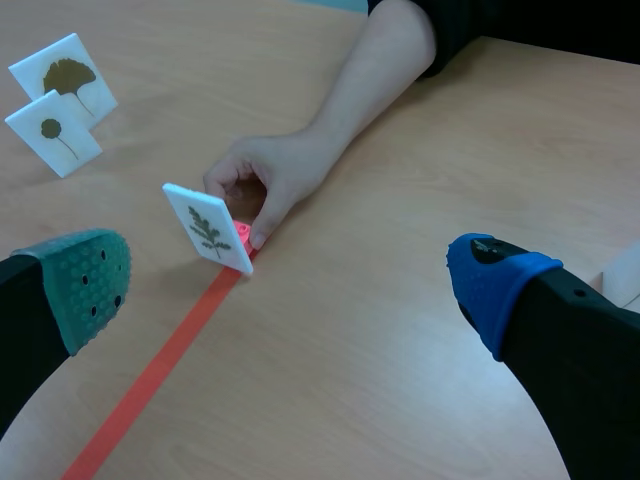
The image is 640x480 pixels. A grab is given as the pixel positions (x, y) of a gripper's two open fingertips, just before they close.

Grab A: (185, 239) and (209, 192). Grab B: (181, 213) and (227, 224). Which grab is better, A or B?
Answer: A

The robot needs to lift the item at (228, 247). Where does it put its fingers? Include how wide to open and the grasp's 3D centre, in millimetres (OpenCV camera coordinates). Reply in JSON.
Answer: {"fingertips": [[165, 209], [244, 229]], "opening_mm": 75, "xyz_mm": [-100, -15, 320]}

